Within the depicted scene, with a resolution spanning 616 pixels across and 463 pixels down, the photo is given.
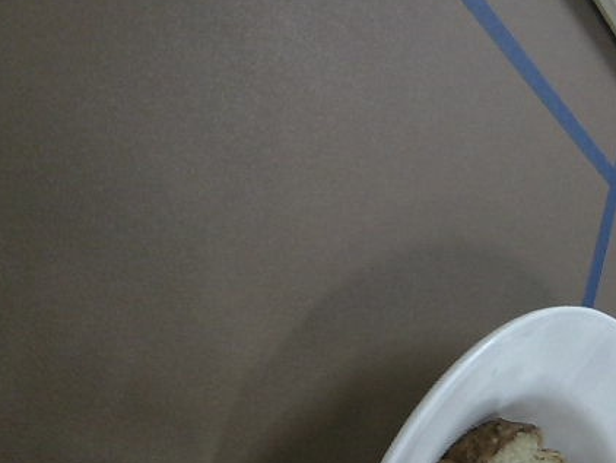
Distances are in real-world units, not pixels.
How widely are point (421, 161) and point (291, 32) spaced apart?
6.3cm

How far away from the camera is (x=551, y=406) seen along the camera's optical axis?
0.807 feet

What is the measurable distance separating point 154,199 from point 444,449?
0.373 ft

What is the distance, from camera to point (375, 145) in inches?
8.56

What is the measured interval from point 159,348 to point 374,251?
0.077 meters

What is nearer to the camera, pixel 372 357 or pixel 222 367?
pixel 222 367

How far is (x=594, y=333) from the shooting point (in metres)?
0.240

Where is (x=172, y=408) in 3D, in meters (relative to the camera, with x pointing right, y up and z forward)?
(-0.033, -0.043, 0.167)

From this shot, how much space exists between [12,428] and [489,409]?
0.145 metres

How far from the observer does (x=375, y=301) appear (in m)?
0.213

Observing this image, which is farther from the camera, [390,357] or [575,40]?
[575,40]

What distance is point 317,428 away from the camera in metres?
0.195

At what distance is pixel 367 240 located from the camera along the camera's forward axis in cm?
21.3

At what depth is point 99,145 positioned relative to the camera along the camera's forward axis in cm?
16.1

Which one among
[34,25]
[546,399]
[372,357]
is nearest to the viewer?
[34,25]

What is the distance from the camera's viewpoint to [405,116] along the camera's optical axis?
227mm

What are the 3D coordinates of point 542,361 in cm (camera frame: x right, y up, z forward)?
(8.2, -4.5, 23.0)

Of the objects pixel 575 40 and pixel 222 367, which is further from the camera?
pixel 575 40

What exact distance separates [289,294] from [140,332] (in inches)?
1.77

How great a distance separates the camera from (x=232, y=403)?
17.8 cm

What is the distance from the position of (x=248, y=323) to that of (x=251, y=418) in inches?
1.00

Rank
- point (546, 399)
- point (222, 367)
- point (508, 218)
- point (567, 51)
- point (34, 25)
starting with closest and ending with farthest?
point (34, 25), point (222, 367), point (546, 399), point (508, 218), point (567, 51)

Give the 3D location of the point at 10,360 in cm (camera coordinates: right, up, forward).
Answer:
(-6.2, -2.7, 14.6)
